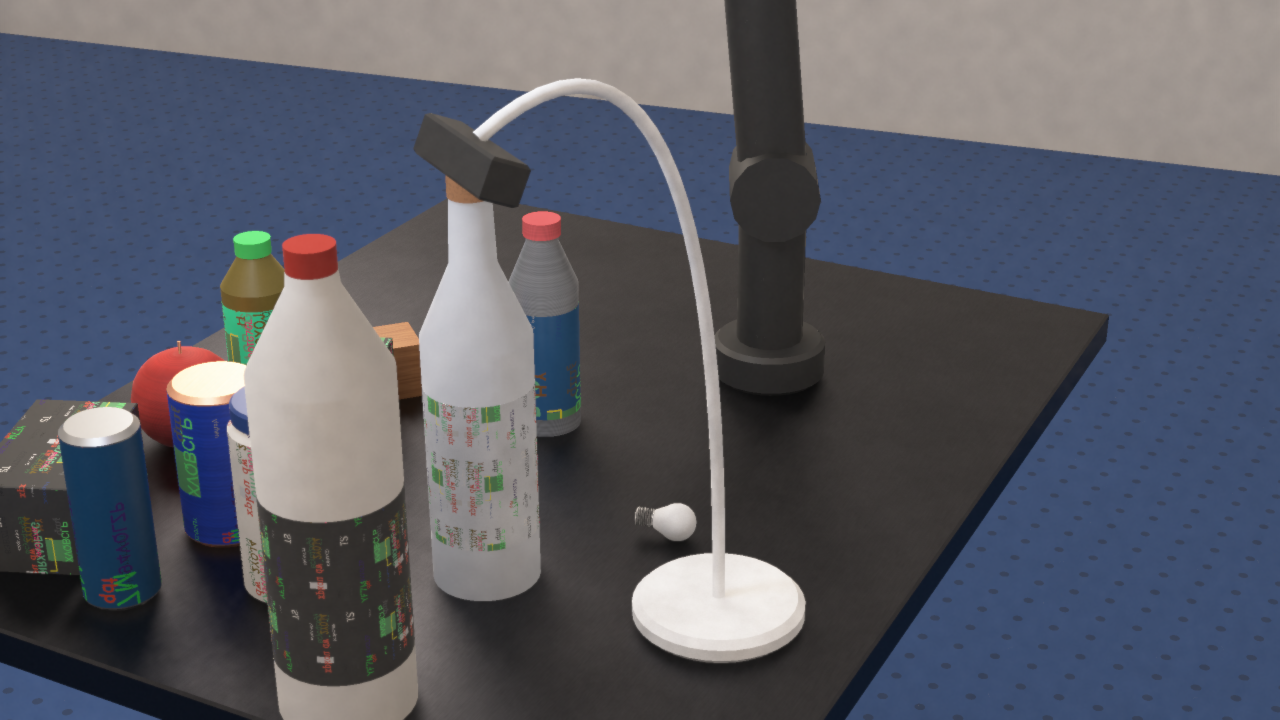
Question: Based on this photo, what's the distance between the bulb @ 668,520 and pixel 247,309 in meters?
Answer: 0.4 m

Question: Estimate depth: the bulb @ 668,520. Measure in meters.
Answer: 1.3 m

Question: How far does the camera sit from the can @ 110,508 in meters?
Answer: 1.2 m

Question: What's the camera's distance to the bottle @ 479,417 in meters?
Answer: 1.2 m

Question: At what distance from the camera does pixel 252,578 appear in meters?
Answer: 1.3 m

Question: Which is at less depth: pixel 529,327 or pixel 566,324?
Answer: pixel 529,327

